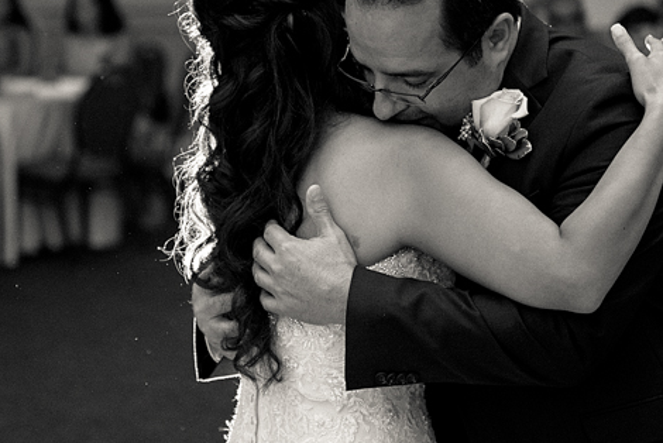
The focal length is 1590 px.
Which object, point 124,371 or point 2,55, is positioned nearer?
point 124,371

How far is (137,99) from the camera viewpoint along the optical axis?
8886 mm

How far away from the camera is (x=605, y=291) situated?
5.44 ft

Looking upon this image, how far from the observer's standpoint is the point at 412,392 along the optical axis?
1848 millimetres

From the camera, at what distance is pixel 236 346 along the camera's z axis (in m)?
1.85

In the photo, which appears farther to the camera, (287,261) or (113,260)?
(113,260)

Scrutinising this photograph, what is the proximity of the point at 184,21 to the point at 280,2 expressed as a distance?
0.25 metres

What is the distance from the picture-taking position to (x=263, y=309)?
6.05ft

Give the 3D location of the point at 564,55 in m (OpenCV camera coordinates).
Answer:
(0.26, -0.19, 1.80)

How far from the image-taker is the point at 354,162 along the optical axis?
172cm

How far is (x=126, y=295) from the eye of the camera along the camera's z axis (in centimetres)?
774

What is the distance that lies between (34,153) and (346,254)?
7.38m

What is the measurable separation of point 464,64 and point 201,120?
1.15 ft

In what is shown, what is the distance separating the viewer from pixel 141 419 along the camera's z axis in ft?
17.6

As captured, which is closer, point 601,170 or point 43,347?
point 601,170

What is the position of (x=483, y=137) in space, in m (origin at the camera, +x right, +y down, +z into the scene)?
(0.16, -0.09, 1.68)

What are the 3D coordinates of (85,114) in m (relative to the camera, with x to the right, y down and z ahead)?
(-1.35, -0.58, 8.64)

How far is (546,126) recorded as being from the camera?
1.73m

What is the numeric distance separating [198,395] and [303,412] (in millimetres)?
3948

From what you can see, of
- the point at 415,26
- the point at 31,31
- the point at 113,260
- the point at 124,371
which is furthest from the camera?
the point at 31,31

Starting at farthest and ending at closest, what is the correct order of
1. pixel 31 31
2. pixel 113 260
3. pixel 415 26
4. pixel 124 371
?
pixel 31 31 > pixel 113 260 > pixel 124 371 > pixel 415 26

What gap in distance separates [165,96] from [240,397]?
809 cm

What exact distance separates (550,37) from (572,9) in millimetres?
6356
